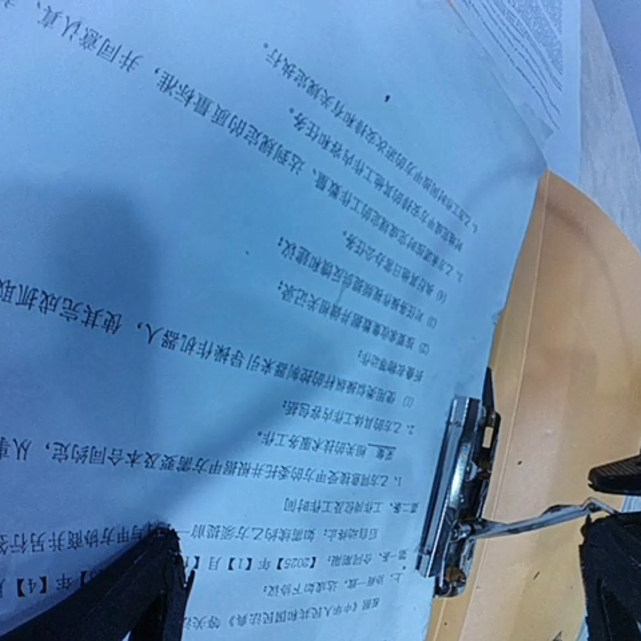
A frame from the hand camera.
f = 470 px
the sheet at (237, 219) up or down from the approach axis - Up.
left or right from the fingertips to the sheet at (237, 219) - Left.
